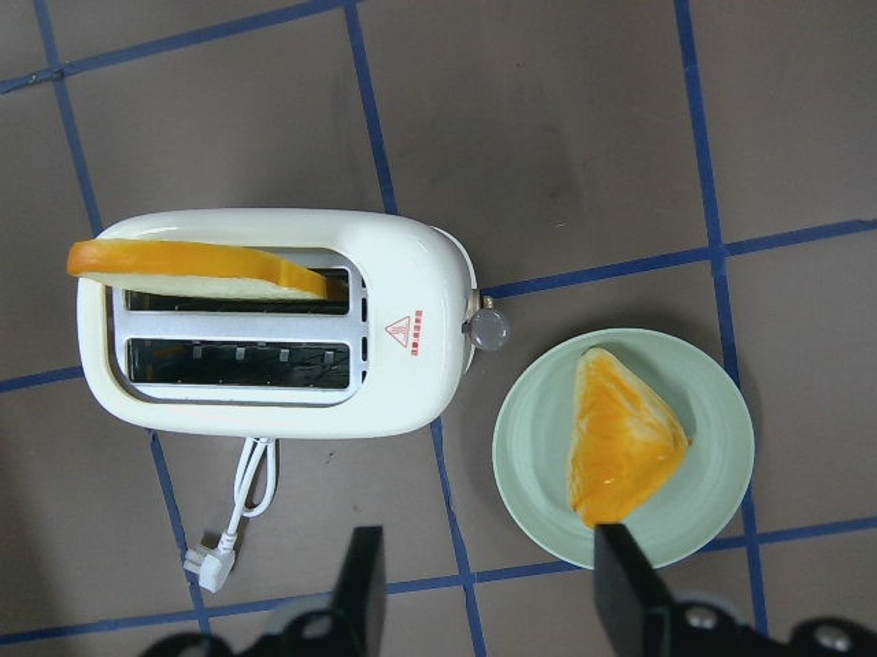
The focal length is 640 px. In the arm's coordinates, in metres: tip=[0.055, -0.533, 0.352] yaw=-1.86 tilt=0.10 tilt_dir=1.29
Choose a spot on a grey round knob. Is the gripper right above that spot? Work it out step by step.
Grey round knob: at (488, 325)
Spot straight below the gripper: (500, 349)
Offset right in the image ~ -0.006 m
Offset up in the image ~ 0.037 m
Image right, in the arm's axes = (cos(yaw), sin(yaw)) = (cos(-1.86), sin(-1.86)) = (-0.285, -0.958)
Image up, in the arm's axes = (-sin(yaw), cos(yaw)) = (0.958, -0.285)
Move = offset right * image right + offset up * image up = -0.006 * (-0.285, -0.958) + 0.037 * (0.958, -0.285) = (0.037, -0.005) m
Goal = tip + move = (0.055, -0.533) + (0.037, -0.005) = (0.092, -0.538) m
Distance to move = sqrt(0.037**2 + (-0.005)**2) = 0.037 m
Lined up (within 0.02 m)? 0.037 >= 0.02, so no
